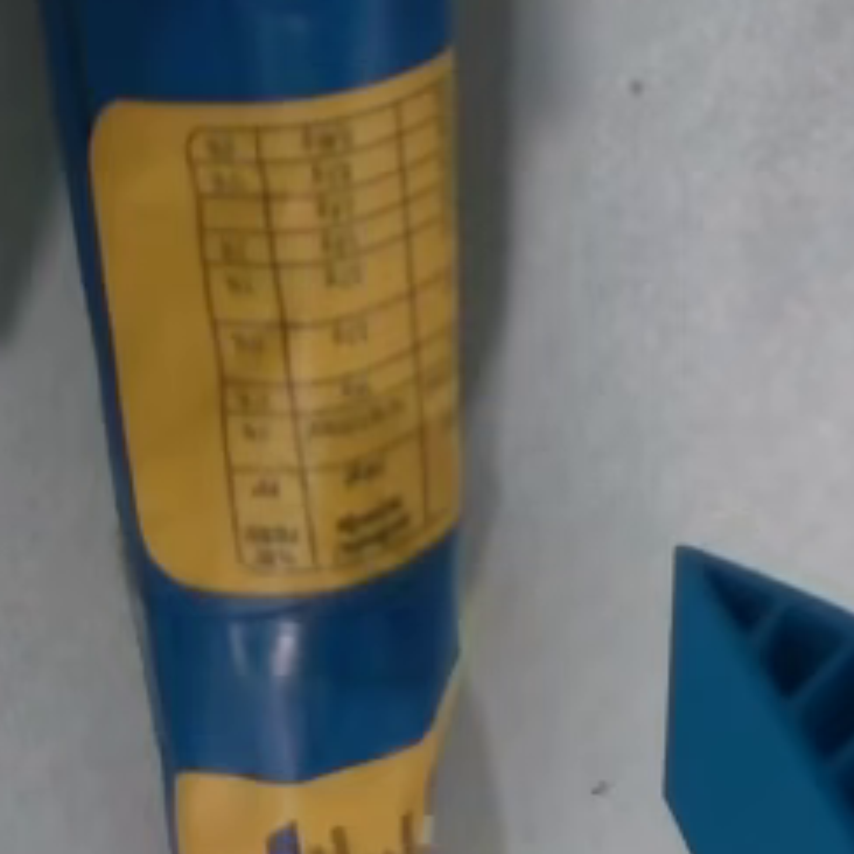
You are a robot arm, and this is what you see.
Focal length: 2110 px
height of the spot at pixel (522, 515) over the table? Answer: Its height is 0.0 cm.
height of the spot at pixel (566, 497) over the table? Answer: It's 0.0 cm up.
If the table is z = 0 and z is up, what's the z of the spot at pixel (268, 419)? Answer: Its height is 3.3 cm.
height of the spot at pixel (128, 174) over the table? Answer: Its height is 2.7 cm.
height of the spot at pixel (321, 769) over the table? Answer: It's 3.2 cm up.
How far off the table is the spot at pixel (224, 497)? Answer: Its height is 3.2 cm.
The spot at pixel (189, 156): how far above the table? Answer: Its height is 3.1 cm.
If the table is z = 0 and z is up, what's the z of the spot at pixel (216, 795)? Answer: Its height is 3.1 cm.
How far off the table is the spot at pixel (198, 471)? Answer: It's 3.1 cm up.
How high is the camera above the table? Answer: It's 21.6 cm up.
